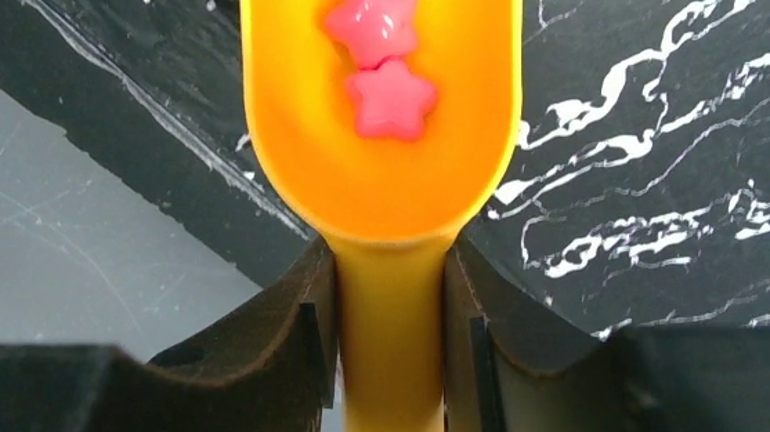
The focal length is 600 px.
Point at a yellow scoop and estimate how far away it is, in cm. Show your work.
Location: (389, 195)
Edges: (260, 160), (508, 160)
Span in the image = 508 - 260 = 248 px
Actual span ≈ 5.3 cm
Distance = focal length · actual span / span in the image = 600 · 5.3 / 248 = 12.8 cm
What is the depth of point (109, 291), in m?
0.399
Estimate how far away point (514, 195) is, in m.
0.364
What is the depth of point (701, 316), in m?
0.445
